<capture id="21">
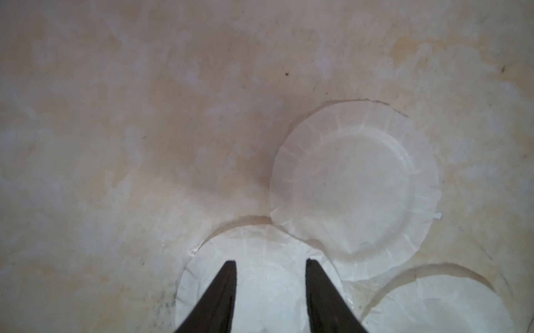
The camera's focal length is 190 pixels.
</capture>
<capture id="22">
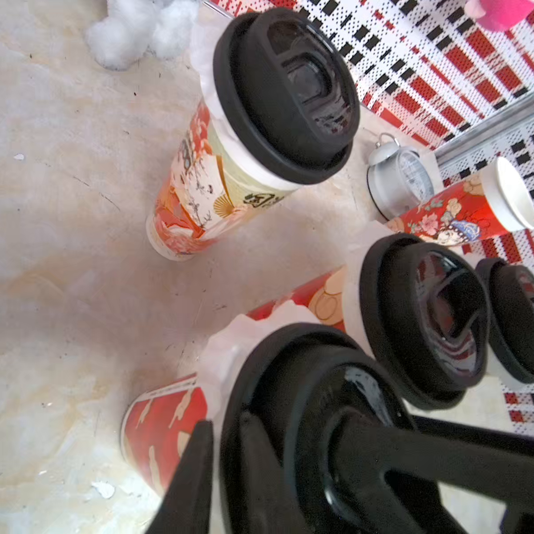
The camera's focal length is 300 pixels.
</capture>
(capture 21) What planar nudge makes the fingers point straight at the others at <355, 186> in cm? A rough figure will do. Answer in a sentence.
For the TCP to aim directly at the others at <355, 186>, the required in-plane correction is 6 centimeters to the right and 2 centimeters up.
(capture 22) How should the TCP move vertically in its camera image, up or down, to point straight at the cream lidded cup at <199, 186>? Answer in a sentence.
To face the cream lidded cup at <199, 186> head-on, the arm should shift in its camera frame up.
